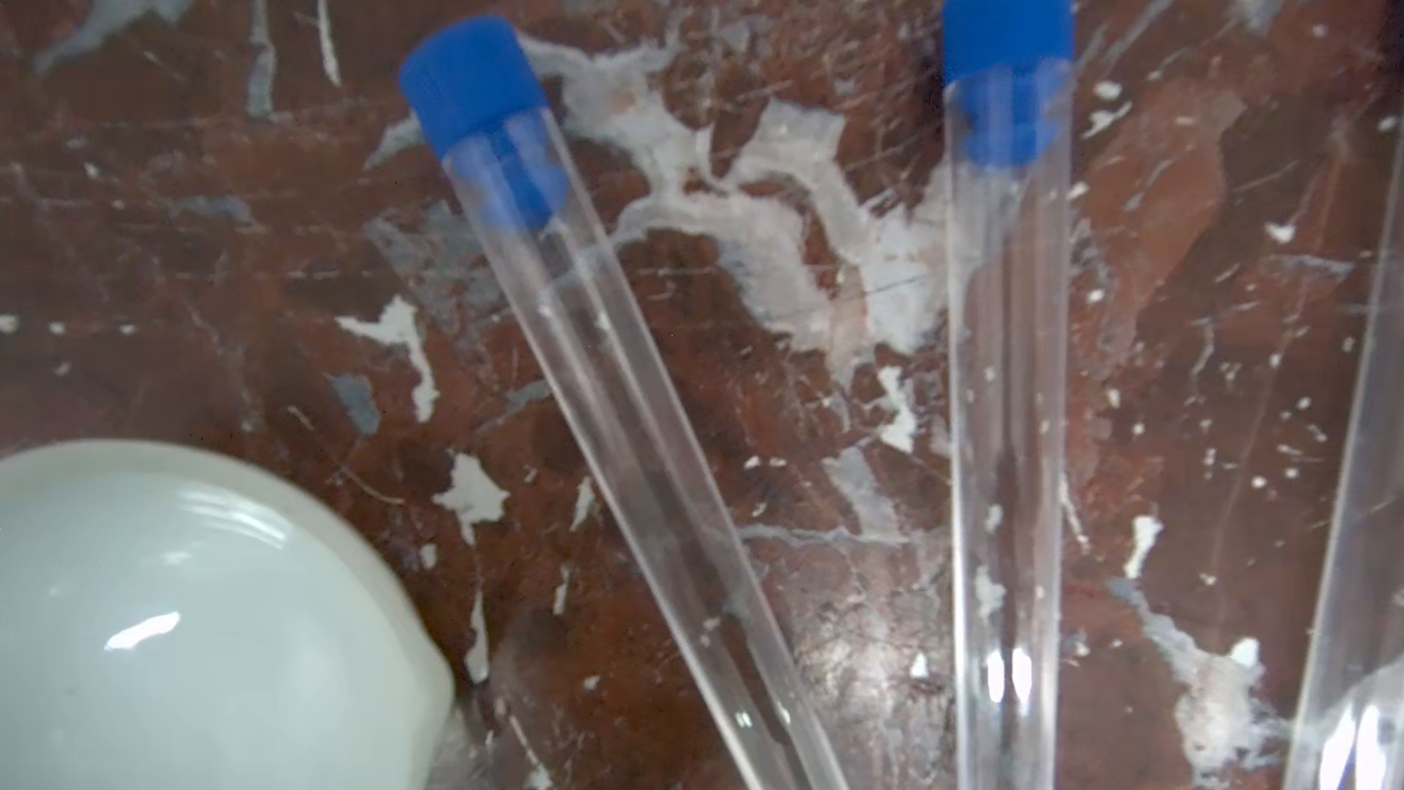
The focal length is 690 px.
(1) Straight-line distance, the white dish at pixel (144, 683) to the blue lid at pixel (469, 83)?
Solution: 8.2 cm
(2) At what distance from the camera does the white dish at pixel (144, 683) appear?
Solution: 8.8 cm
(3) If I'm looking through this camera, how far away is the blue-capped test tube at pixel (1010, 11)?
Solution: 8.4 cm
